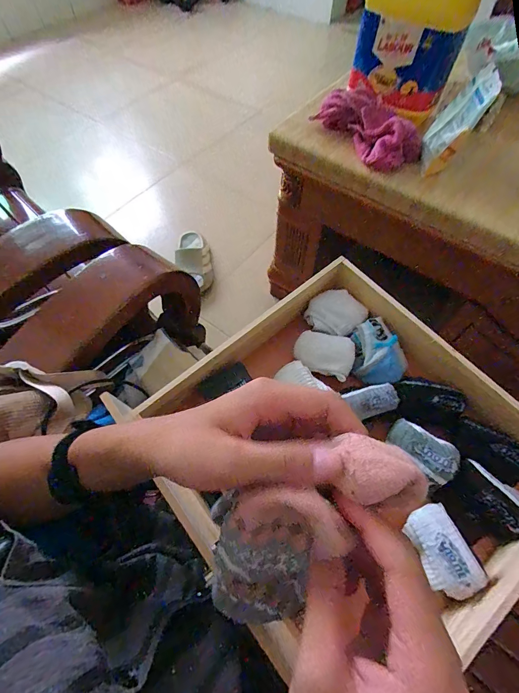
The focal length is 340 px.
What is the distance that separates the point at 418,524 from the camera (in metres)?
0.404

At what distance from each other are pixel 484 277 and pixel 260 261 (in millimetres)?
937

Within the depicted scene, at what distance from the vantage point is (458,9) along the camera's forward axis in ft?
2.108

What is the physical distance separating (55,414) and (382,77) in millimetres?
875

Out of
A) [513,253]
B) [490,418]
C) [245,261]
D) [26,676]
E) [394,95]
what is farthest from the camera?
[245,261]

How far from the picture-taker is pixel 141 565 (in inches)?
15.21

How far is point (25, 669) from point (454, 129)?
90.7cm

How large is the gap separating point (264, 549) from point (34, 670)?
0.148m

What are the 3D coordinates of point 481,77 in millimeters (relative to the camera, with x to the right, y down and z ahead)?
(401, -483, 617)

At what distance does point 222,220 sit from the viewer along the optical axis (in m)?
1.641

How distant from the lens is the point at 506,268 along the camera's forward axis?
689 mm

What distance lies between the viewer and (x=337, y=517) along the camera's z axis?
19.6cm

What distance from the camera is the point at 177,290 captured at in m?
0.605

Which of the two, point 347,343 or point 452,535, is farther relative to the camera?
point 347,343

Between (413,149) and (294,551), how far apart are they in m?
0.772

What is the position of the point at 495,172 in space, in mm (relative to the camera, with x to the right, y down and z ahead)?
(513, -379, 745)

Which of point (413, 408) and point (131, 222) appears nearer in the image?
point (413, 408)

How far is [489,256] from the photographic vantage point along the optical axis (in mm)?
690

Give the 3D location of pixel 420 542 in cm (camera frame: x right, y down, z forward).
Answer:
(18.6, 22.6, 39.5)

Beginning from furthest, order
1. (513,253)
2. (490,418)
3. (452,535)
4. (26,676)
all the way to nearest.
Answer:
(513,253) > (490,418) > (452,535) > (26,676)

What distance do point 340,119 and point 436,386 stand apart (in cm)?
63.5

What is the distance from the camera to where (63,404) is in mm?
441

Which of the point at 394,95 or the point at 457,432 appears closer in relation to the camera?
the point at 457,432
